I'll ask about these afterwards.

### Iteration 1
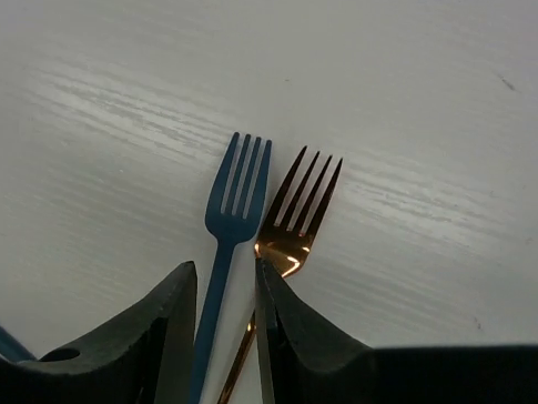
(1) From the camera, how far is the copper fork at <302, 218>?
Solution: Measured from the camera, the copper fork at <302, 218> is 19.3 cm away.
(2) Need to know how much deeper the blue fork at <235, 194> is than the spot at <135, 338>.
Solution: The distance from the camera to the blue fork at <235, 194> minus the distance to the spot at <135, 338> comes out to 10.6 cm.
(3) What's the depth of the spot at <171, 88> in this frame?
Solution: The distance from the camera to the spot at <171, 88> comes out to 19.1 cm.
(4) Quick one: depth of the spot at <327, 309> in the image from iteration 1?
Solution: From the lens, the spot at <327, 309> in the image from iteration 1 is about 19.8 cm away.

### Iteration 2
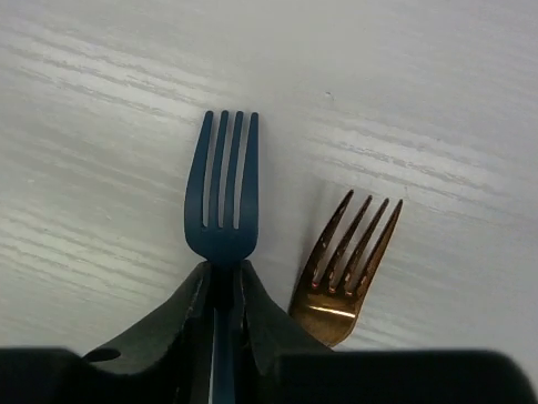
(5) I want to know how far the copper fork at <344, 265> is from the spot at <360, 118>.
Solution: The copper fork at <344, 265> and the spot at <360, 118> sit about 4.8 cm from each other.
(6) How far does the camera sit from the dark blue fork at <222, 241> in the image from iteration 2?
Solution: The estimated depth of the dark blue fork at <222, 241> in the image from iteration 2 from the camera is 13.6 cm.
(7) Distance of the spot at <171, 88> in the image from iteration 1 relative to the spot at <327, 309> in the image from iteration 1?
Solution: A straight line from the spot at <327, 309> in the image from iteration 1 to the spot at <171, 88> in the image from iteration 1 would be 12.0 cm long.
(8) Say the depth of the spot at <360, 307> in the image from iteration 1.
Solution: The picture puts the spot at <360, 307> in the image from iteration 1 at a depth of 19.8 cm.
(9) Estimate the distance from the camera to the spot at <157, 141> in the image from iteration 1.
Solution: The spot at <157, 141> in the image from iteration 1 lies at roughly 19.2 cm from the camera.
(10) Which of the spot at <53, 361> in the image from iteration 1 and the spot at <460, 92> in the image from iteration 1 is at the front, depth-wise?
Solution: Between the spot at <53, 361> in the image from iteration 1 and the spot at <460, 92> in the image from iteration 1, the one closer to the camera is the spot at <53, 361> in the image from iteration 1.
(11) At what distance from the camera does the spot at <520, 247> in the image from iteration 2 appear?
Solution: The spot at <520, 247> in the image from iteration 2 has a depth from the camera of 15.3 cm.
